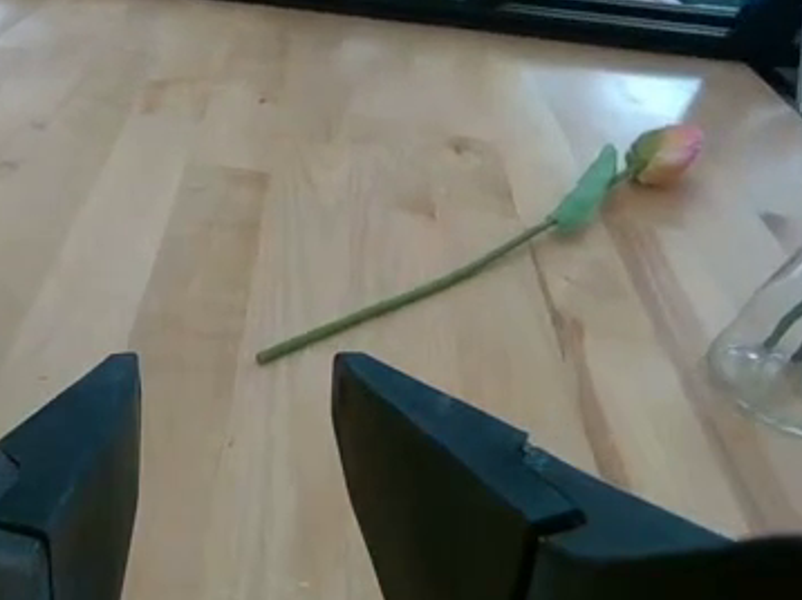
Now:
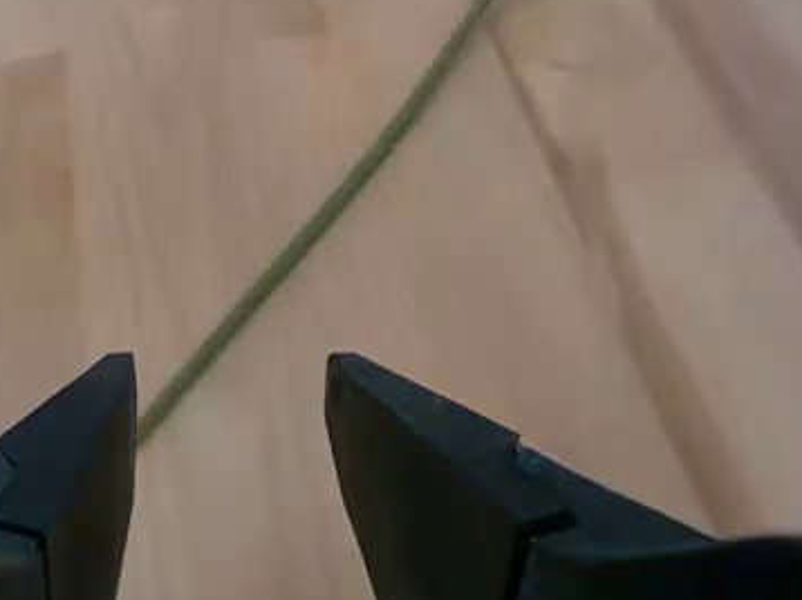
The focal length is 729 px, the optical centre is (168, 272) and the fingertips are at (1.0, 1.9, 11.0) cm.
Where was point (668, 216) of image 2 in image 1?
[615, 362]
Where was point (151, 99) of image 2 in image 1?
[317, 214]
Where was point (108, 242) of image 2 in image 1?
[274, 269]
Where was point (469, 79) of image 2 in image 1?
[513, 267]
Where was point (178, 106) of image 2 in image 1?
[333, 223]
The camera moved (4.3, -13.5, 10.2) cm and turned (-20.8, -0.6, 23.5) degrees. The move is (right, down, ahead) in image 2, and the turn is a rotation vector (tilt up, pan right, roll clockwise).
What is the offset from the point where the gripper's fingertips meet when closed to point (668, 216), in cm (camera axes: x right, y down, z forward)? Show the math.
In image 1: (615, 362)
Lens distortion: small
Without the rotation = (615, 362) rotated by (20.8, 0.6, -23.5) degrees = (599, -105)
Disparity in y = -105 - 216 = -321 px
Pixels from centre = -105 - 272 = -377 px
Depth = (focal length * move down - pixels from centre * move ahead) / disparity = (729 * (-13.5) - (-377) * 10.2) / (-321) = (-9841.5 - (-3845.4)) / (-321) = -5996.1 / (-321) = 18.7 cm
Right of the camera: about 13.0 cm
Down from the camera: about -1.5 cm
Offset = (right, down, depth) - fingertips = (13.0, -1.5, 18.7) - (1.0, 1.9, 11.0) = (12.0, -3.4, 7.7) cm
Would the fingertips close on that exact spot? no
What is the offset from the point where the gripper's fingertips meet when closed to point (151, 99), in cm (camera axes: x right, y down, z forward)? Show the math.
In image 1: (317, 214)
Lens distortion: small
Without the rotation = (317, 214) rotated by (20.8, 0.6, -23.5) degrees = (245, -132)
Disparity in y = -132 - 99 = -231 px
Pixels from centre = -132 - 272 = -404 px
Depth = (focal length * move down - pixels from centre * move ahead) / disparity = (729 * (-13.5) - (-404) * 10.2) / (-231) = (-9841.5 - (-4120.8)) / (-231) = -5720.7 / (-231) = 24.8 cm
Right of the camera = (x - centre x) * depth / focal length = (151 - 168) * 24.8 / 729 = -0.6 cm
Down from the camera = (y - centre y) * depth / focal length = (99 - 272) * 24.8 / 729 = -5.9 cm
Offset = (right, down, depth) - fingertips = (-0.6, -5.9, 24.8) - (1.0, 1.9, 11.0) = (-1.6, -7.8, 13.8) cm
Would the fingertips close on that exact spot? no
